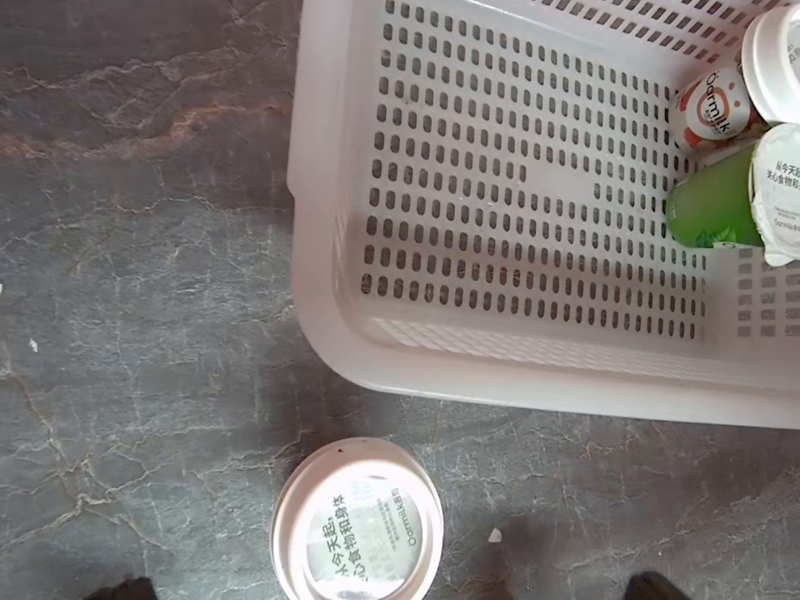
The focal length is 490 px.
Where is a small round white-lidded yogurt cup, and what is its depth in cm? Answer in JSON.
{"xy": [360, 512], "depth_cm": 20.6}
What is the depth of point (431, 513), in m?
0.201
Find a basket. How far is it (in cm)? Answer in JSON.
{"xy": [508, 25], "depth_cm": 31.4}
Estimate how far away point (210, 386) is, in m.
0.253
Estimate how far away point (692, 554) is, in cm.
33.8
